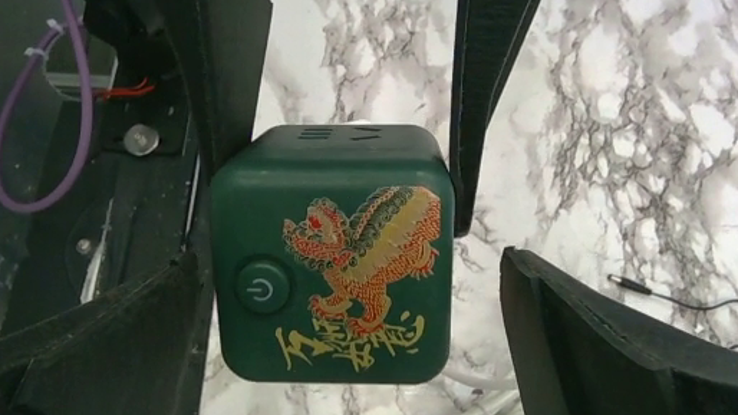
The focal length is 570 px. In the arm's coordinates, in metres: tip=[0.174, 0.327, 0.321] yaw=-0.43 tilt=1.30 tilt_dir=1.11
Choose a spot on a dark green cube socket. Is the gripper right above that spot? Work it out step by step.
Dark green cube socket: pixel (333, 216)
Spot straight below the gripper: (352, 264)
Gap right in the image ≈ -0.006 m
Gap up in the image ≈ 0.003 m
Image right, in the arm's axes = (cos(yaw), sin(yaw)) = (cos(-0.43), sin(-0.43)) = (0.909, -0.417)
Image up, in the arm's axes = (-sin(yaw), cos(yaw)) = (0.417, 0.909)
Move = gap right * image right + gap up * image up = -0.006 * (0.909, -0.417) + 0.003 * (0.417, 0.909) = (-0.004, 0.005) m
Goal = tip + move = (0.174, 0.327) + (-0.004, 0.005) = (0.170, 0.332) m
Length of the move = sqrt((-0.004)^2 + 0.005^2) = 0.006 m
Lined up (within 0.02 m)? 0.006 < 0.02, so yes
